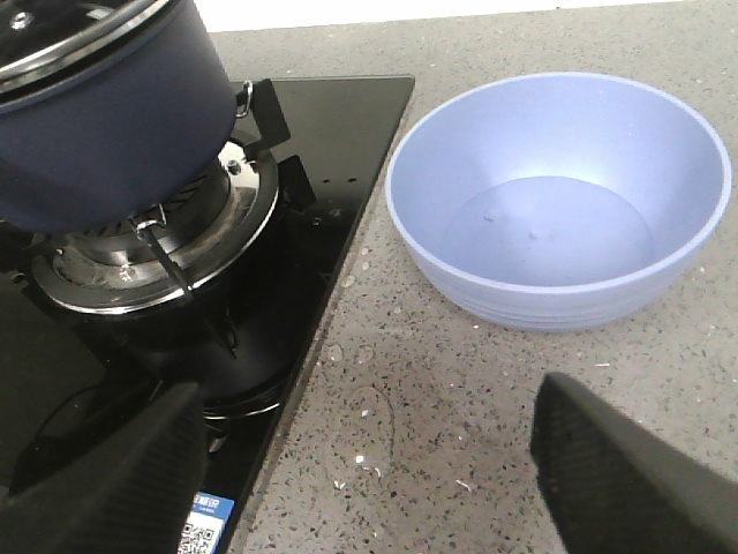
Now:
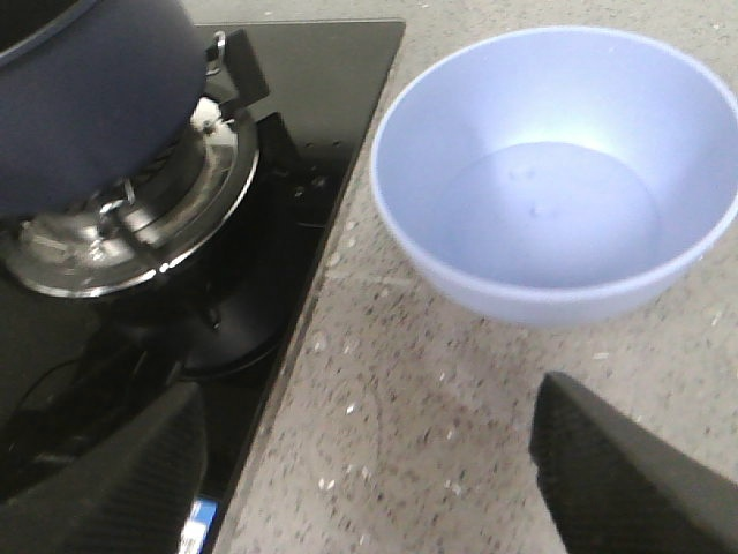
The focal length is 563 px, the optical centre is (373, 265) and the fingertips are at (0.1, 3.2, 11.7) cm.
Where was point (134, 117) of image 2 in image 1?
[172, 145]
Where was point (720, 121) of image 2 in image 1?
[703, 152]
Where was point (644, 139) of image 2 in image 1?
[634, 170]
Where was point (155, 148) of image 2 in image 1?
[188, 174]
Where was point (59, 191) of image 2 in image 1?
[100, 208]
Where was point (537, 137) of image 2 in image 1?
[537, 172]
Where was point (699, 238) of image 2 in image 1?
[690, 238]
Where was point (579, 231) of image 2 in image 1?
[578, 252]
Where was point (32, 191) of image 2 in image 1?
[76, 207]
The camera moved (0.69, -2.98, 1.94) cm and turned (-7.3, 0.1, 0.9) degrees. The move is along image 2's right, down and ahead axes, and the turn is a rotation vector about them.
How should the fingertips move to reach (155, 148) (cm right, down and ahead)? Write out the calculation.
Same point in image 1: (188, 174)
Lens distortion: small
With the camera's turn undone = (188, 174) rotated by (7.3, -0.1, -0.9) degrees = (179, 101)
Shift in y = 101 - 148 = -47 px
Pixels from centre = 101 - 265 = -164 px
Depth = (focal length * move down - pixels from centre * move ahead) / shift = (563 * (-2.98) - (-164) * 1.94) / (-47) = (-1677.74 - (-318.16)) / (-47) = -1359.58 / (-47) = 28.9 cm
Right of the camera = (x - centre x) * depth / focal length = (155 - 373) * 28.9 / 563 = -11.2 cm
Down from the camera = (y - centre y) * depth / focal length = (148 - 265) * 28.9 / 563 = -6.0 cm
From the fingertips = (right, down, depth) - fingertips = (-11.2, -6.0, 28.9) - (0.1, 3.2, 11.7) = (-11.3, -9.2, 17.2) cm
Between the fingers? no
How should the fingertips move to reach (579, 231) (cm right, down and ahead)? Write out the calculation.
Same point in image 1: (578, 252)
Lens distortion: small
With the camera's turn undone = (578, 252) rotated by (7.3, -0.1, -0.9) degrees = (578, 176)
Shift in y = 176 - 231 = -55 px
Pixels from centre = 176 - 265 = -89 px
Depth = (focal length * move down - pixels from centre * move ahead) / shift = (563 * (-2.98) - (-89) * 1.94) / (-55) = (-1677.74 - (-172.66)) / (-55) = -1505.08 / (-55) = 27.4 cm
Right of the camera = (x - centre x) * depth / focal length = (579 - 373) * 27.4 / 563 = 10.0 cm
Down from the camera = (y - centre y) * depth / focal length = (231 - 265) * 27.4 / 563 = -1.7 cm
From the fingertips = (right, down, depth) - fingertips = (10.0, -1.7, 27.4) - (0.1, 3.2, 11.7) = (9.9, -4.9, 15.7) cm
Between the fingers? no
